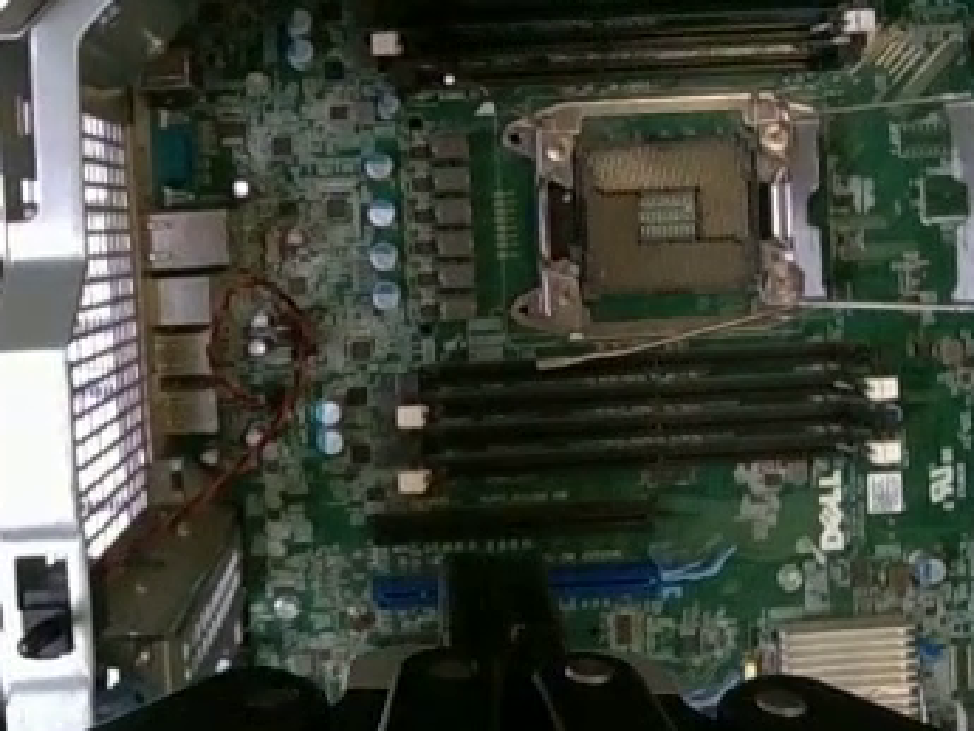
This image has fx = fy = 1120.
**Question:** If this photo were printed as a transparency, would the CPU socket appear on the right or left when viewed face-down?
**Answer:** left

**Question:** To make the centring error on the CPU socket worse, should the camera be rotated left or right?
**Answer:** left

